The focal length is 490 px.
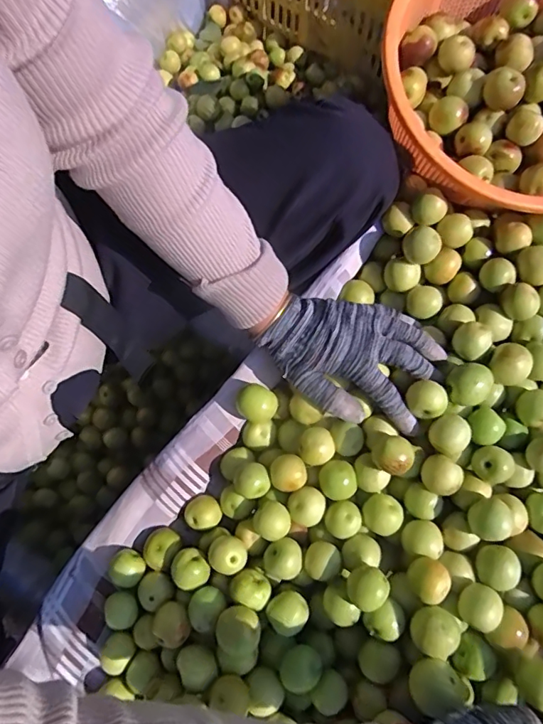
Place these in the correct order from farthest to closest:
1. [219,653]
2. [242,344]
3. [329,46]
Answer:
1. [329,46]
2. [242,344]
3. [219,653]

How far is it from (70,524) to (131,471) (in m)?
0.102

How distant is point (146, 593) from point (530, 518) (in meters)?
0.329

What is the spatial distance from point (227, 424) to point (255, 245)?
6.39 inches

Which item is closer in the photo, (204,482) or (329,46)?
(204,482)

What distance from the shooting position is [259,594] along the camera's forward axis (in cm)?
39.6

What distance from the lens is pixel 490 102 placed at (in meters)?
0.471

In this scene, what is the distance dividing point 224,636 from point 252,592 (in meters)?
0.038

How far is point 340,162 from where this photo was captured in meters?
0.411

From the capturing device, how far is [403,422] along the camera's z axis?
1.362 feet

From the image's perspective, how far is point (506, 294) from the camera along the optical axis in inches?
17.45

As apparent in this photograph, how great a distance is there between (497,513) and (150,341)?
374 mm

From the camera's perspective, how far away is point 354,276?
49.0cm

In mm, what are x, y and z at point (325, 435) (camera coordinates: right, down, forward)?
(46, 63, 421)

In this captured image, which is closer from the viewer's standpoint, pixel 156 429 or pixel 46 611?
pixel 46 611

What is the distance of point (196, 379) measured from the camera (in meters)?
0.707

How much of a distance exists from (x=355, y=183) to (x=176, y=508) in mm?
322

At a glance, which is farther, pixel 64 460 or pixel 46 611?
pixel 64 460

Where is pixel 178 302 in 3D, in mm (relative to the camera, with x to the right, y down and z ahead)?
(-88, -56, 468)

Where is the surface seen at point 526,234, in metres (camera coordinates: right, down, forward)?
(0.228, -0.114, 0.442)

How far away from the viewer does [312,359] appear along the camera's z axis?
1.372 ft

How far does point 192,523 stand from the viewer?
431 mm

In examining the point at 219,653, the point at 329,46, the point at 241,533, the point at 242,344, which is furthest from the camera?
the point at 329,46
